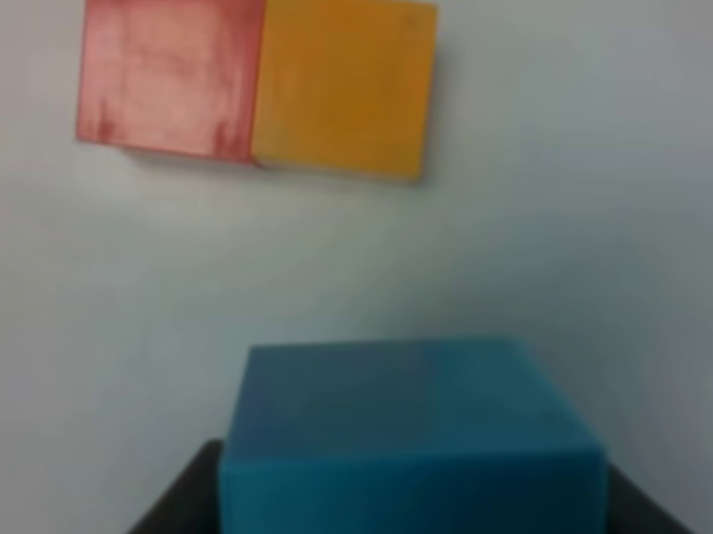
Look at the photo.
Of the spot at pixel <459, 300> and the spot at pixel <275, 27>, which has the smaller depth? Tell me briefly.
Looks like the spot at pixel <275, 27>.
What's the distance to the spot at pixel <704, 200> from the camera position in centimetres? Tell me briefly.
I'd say 24.2 cm.
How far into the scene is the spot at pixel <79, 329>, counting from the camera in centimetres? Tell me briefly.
That's 23.2 cm.
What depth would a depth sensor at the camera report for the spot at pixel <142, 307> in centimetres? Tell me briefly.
I'd say 23.3 cm.
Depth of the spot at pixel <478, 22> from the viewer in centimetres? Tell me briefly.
I'd say 23.5 cm.
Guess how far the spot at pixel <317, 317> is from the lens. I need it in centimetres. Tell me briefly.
Roughly 23.7 cm.
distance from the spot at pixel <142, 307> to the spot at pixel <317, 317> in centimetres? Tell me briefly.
Best guess: 4.9 cm.
